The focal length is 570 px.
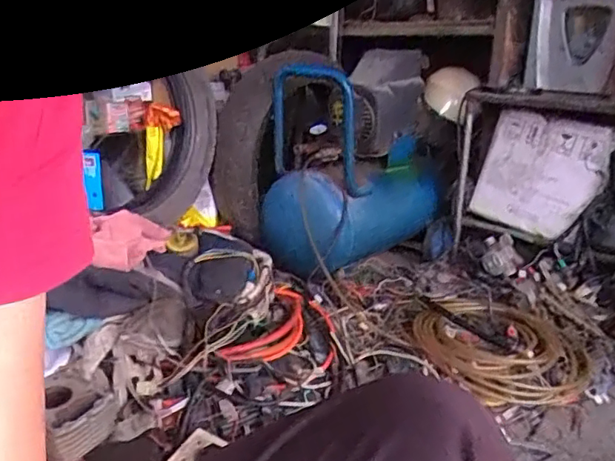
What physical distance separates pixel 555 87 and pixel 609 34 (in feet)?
0.600

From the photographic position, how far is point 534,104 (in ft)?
5.266

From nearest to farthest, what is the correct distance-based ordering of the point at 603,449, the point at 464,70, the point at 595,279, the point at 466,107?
the point at 603,449, the point at 595,279, the point at 466,107, the point at 464,70

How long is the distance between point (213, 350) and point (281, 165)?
0.665 metres

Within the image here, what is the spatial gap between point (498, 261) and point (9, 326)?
140.8cm

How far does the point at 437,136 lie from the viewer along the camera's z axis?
1.891 metres

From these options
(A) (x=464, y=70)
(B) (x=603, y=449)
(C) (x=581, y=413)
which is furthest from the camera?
(A) (x=464, y=70)

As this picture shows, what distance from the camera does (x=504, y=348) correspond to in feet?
3.861

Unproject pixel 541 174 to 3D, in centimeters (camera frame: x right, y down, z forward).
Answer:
(62.4, -14.9, 151.0)

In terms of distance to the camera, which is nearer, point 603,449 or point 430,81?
point 603,449

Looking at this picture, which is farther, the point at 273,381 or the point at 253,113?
the point at 253,113

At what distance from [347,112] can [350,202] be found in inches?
8.83

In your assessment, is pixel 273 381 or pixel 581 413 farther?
pixel 581 413

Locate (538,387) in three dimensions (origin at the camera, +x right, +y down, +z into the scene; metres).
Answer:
(0.439, 0.300, 1.077)

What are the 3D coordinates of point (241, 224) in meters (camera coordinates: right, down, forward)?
(-0.171, -0.016, 1.473)

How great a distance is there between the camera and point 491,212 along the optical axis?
160.2 cm

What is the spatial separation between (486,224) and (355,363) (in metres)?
0.736

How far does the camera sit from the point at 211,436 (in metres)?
0.887

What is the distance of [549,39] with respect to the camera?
1636 millimetres

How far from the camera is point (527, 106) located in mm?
1599

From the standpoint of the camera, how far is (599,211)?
1.404m

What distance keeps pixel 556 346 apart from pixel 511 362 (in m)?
0.131

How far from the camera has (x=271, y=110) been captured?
1.462 m
